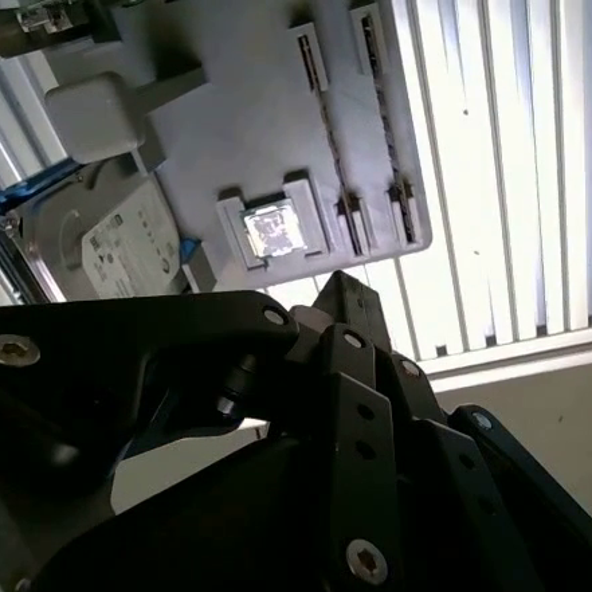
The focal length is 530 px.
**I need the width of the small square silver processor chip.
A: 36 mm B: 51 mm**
A

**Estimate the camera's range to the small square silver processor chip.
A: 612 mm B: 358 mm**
B

